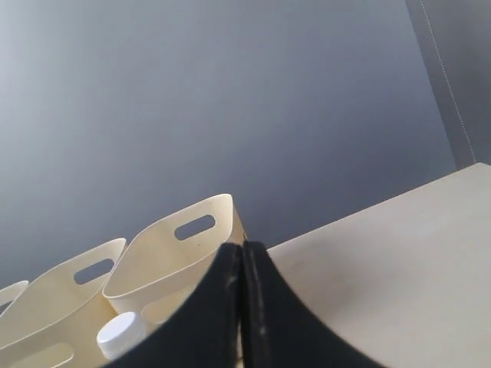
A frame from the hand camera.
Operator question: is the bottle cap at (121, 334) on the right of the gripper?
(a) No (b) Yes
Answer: (a) No
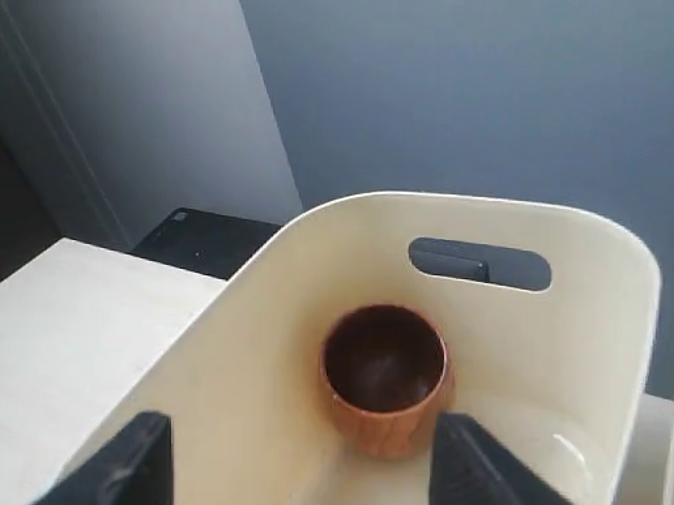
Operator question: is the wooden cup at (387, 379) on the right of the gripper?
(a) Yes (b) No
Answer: (a) Yes
